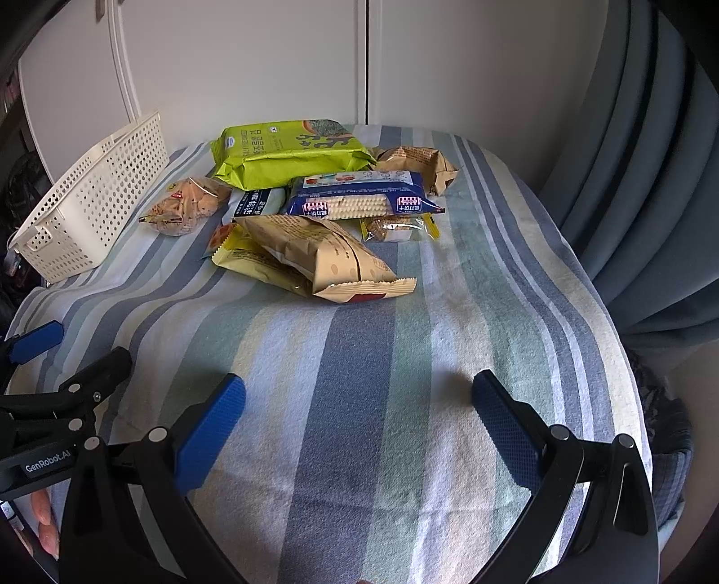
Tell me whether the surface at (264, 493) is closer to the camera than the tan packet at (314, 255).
Yes.
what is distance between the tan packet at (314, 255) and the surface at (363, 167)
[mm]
148 mm.
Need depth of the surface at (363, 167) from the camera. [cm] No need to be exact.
24 cm.
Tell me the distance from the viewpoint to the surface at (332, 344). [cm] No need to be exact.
13 cm.
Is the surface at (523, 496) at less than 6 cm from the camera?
No.
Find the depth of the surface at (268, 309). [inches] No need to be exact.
6 in.
